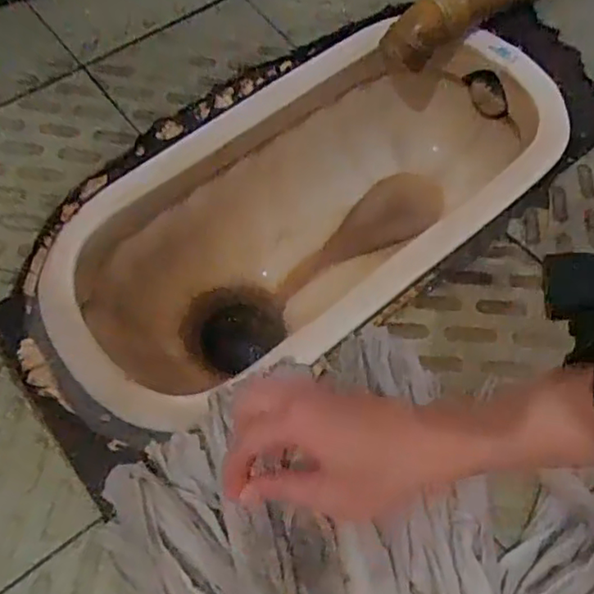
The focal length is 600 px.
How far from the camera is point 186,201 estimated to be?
0.611m

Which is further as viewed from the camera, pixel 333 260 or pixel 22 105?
pixel 333 260

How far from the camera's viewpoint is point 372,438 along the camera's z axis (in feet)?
0.987

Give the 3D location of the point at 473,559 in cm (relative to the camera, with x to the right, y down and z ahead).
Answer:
(11.0, 16.3, 37.8)

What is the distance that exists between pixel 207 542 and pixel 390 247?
400 mm

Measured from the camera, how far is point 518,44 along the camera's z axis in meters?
0.597

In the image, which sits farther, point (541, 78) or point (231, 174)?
point (231, 174)

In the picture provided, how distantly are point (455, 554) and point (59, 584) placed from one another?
24.9 cm

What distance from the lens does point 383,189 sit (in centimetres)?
70.8

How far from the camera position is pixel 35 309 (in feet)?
1.638

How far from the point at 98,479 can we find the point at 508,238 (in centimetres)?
37.9

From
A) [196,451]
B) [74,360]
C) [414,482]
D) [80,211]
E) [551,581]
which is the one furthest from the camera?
[80,211]

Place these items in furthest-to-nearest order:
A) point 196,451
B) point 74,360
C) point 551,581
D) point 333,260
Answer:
point 333,260
point 74,360
point 196,451
point 551,581

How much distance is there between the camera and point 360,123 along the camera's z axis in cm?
70.8

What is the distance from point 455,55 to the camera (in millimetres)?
620

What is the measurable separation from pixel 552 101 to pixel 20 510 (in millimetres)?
577

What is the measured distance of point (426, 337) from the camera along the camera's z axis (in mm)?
473

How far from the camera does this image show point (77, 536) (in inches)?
15.87

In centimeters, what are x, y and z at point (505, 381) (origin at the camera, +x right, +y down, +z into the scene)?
(15.6, 6.3, 44.7)

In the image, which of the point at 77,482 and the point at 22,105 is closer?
the point at 77,482

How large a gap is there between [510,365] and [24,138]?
18.80 inches

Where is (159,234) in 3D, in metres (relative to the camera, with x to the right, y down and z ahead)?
(-0.139, -0.063, 0.604)

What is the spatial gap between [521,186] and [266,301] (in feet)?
1.030
